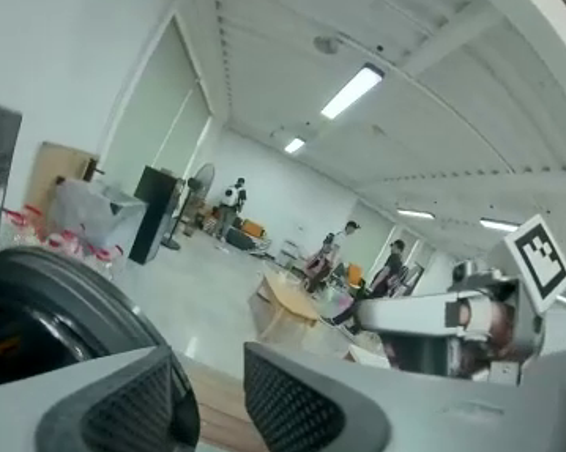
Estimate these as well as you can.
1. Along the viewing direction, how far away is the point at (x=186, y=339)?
The point at (x=186, y=339) sits about 5.2 ft away.
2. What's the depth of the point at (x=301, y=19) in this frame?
The camera is 6.3 ft from the point at (x=301, y=19).
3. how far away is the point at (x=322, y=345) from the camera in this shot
Around 9.8 ft.
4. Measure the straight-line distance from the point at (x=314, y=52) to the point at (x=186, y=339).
10.1 ft or so.
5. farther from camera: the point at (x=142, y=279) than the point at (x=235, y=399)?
Yes
